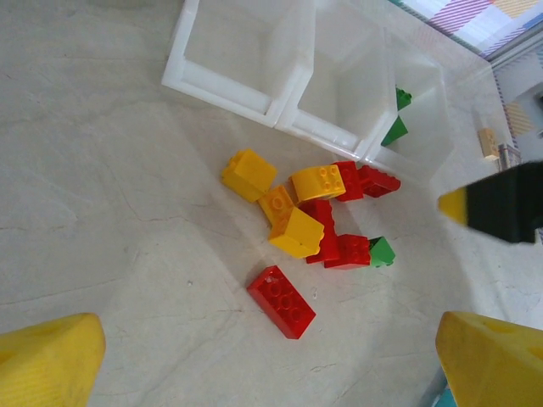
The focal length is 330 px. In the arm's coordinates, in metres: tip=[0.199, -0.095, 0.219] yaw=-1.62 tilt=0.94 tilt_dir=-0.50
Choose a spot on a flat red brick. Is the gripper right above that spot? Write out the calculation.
Flat red brick: pixel (281, 301)
Spot straight below the gripper: (131, 330)
Offset right in the picture ≈ 0.125 m
Offset up in the picture ≈ 0.025 m
Picture right, in the arm's axes = (cos(yaw), sin(yaw)) = (cos(-1.62), sin(-1.62)) = (-0.049, -0.999)
Picture up, in the arm's axes = (-sin(yaw), cos(yaw)) = (0.999, -0.049)
Move = offset right × picture right + offset up × picture up = 0.125 × (-0.049, -0.999) + 0.025 × (0.999, -0.049) = (0.019, -0.126) m
Target = tip + move = (0.199, -0.095) + (0.019, -0.126) = (0.218, -0.221) m
Length of the move = √(0.019² + (-0.126)²) = 0.127 m
Lined up (within 0.02 m)? 0.127 ≥ 0.02, so no
